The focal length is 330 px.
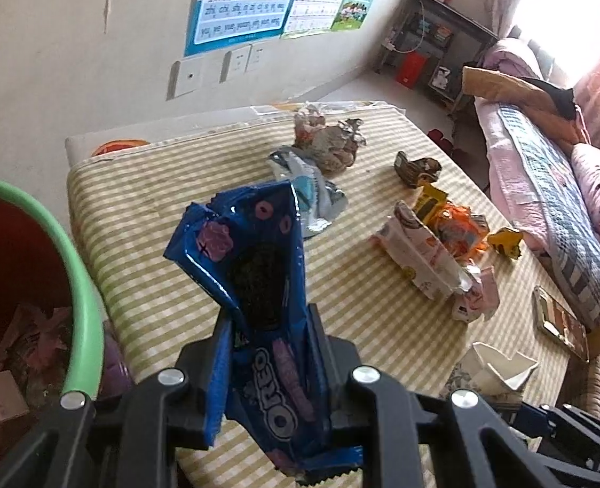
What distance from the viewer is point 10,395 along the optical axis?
196 mm

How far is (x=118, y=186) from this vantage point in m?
0.253

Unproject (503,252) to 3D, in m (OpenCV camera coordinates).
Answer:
(0.288, 0.015, 0.400)

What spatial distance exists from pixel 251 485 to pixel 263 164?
29.0 centimetres

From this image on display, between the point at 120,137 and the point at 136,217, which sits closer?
the point at 136,217

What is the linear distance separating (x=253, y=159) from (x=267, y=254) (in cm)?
23.3

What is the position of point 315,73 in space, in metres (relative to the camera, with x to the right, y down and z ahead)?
(0.079, -0.719, 1.266)

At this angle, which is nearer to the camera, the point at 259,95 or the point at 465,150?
the point at 259,95

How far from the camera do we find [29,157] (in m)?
0.366

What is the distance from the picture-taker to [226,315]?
11.4cm

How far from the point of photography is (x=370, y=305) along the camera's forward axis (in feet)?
0.898

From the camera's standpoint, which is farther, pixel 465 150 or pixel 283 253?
pixel 465 150

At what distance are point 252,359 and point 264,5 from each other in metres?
0.831

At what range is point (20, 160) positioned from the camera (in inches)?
13.86

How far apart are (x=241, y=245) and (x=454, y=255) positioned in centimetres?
25.5

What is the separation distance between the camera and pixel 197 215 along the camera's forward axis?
116mm

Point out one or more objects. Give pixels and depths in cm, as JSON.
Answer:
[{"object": "Oreo wrapper", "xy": [268, 324], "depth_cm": 11.5}]

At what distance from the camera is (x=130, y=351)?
0.183m
